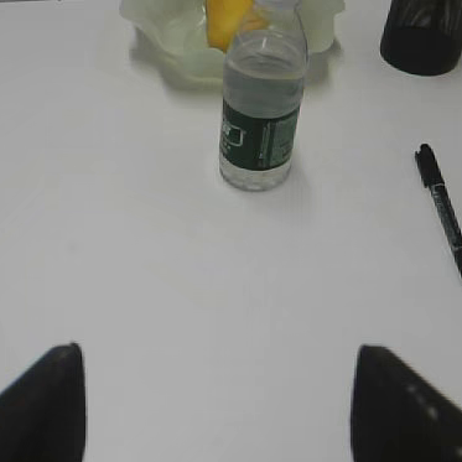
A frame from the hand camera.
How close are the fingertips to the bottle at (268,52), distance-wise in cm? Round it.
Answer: 32 cm
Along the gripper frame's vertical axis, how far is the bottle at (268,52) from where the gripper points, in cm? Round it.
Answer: up 4 cm
